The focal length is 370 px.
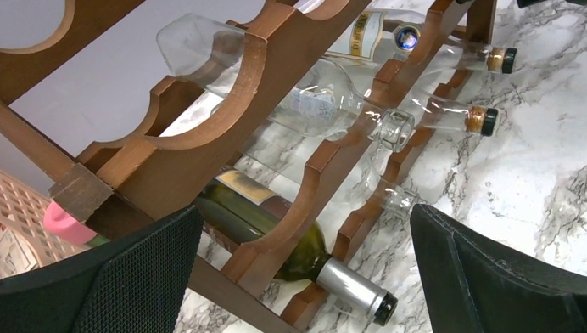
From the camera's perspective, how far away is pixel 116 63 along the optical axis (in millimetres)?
535

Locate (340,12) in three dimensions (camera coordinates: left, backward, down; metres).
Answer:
(-0.027, -0.210, -0.089)

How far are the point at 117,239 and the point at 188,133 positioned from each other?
0.076 metres

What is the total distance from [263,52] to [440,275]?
0.126 metres

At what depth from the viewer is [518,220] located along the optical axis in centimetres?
33.9

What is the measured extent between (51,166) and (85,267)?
12.5cm

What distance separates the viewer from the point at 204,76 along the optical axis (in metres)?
0.375

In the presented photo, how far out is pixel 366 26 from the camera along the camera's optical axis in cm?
44.9

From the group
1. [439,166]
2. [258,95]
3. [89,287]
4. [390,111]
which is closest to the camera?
[89,287]

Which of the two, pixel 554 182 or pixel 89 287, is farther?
pixel 554 182

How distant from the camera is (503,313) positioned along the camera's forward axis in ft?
0.245

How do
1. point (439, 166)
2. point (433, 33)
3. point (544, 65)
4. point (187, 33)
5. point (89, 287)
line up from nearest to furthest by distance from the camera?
point (89, 287) → point (433, 33) → point (187, 33) → point (439, 166) → point (544, 65)

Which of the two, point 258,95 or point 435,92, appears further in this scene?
point 435,92

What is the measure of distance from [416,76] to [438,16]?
0.060 metres

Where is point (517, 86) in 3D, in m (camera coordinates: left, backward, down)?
(-0.276, -0.430, -0.099)

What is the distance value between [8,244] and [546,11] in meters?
0.766

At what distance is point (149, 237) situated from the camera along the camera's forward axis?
0.354ft

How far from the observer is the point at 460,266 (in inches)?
3.85

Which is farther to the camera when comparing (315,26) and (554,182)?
(554,182)

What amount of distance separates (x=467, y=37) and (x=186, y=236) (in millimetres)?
445

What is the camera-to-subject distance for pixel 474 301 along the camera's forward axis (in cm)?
8.8

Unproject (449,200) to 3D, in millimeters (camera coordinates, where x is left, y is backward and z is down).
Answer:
(-164, -374, 35)

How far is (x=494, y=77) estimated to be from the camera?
0.449 m
